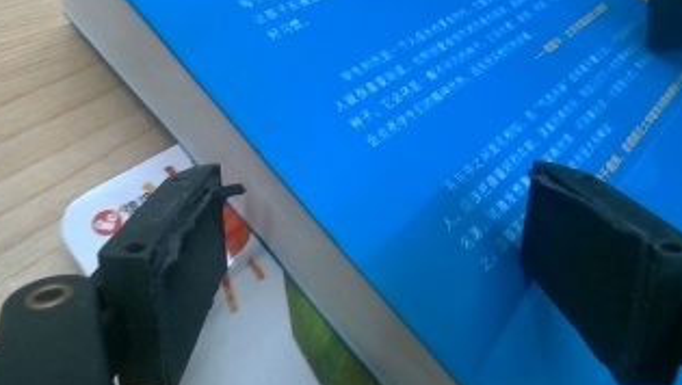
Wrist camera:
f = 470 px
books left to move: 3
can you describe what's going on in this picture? a thick book with pale printed text on it lies at an angle between two dark gripper fingers. under it there's a white card-like item with rounded corners and some colourful printing, plus a bit of something green. it all sits on a light wood-grain surface.
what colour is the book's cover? bright blue
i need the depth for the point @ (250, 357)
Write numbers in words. Four inches
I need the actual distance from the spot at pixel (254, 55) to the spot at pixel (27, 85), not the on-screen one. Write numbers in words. Three inches
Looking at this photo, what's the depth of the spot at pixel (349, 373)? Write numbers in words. Five inches
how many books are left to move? 3 books
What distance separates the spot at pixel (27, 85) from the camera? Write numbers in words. Five inches
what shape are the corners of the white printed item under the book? rounded
